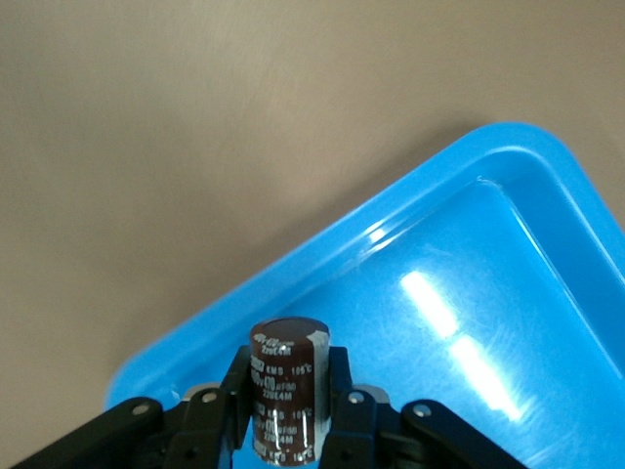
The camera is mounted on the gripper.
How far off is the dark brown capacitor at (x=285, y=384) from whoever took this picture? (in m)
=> 0.13 m.
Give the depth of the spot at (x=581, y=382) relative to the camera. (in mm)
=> 209 mm.
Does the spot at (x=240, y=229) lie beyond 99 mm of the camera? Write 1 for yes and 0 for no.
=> 1
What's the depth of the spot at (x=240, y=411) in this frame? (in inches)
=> 5 in.
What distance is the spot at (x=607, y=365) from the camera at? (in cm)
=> 21 cm.
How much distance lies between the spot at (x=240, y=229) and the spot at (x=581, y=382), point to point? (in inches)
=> 8 in.
